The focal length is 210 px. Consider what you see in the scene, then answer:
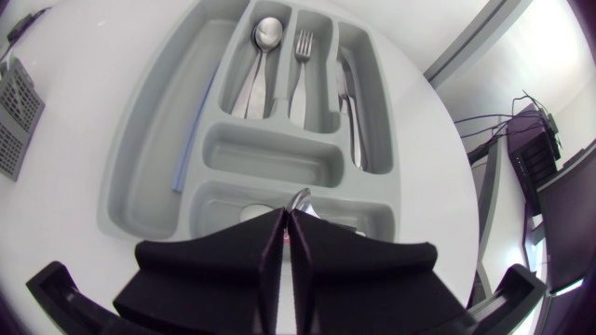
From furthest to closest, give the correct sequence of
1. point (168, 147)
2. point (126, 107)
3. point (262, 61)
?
point (262, 61) → point (168, 147) → point (126, 107)

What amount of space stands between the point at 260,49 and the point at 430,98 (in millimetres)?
356

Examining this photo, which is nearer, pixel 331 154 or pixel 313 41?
pixel 331 154

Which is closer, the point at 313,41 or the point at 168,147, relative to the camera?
the point at 168,147

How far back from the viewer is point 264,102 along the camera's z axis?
0.243 m

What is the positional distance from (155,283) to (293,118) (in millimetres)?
226

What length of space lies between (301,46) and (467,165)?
398 mm

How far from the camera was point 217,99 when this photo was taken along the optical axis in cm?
17.9

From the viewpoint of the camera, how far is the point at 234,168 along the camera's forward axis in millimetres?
198

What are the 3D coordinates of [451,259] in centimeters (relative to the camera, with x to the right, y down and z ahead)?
(24.9, 15.8, 22.6)

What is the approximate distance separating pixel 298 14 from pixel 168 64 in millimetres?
205

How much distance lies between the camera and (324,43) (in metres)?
0.290

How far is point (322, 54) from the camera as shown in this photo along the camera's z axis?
288 millimetres

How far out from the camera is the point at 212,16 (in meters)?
0.277

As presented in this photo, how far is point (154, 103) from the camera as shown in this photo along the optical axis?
0.196 meters

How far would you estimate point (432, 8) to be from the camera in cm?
40.5

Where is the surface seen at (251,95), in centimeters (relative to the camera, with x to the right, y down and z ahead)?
(-4.5, -7.3, 24.3)
